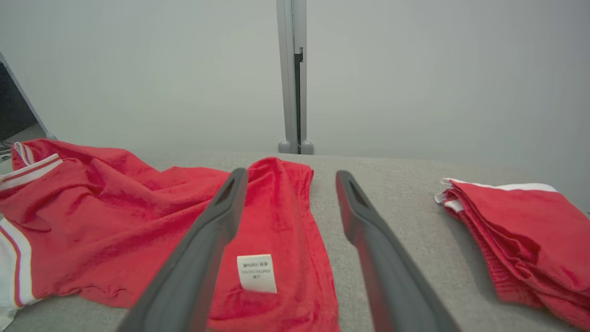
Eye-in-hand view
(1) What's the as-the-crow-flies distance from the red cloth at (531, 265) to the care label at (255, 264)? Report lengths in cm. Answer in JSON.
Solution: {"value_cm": 19.7}
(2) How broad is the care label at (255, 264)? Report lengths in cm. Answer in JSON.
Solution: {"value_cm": 2.4}
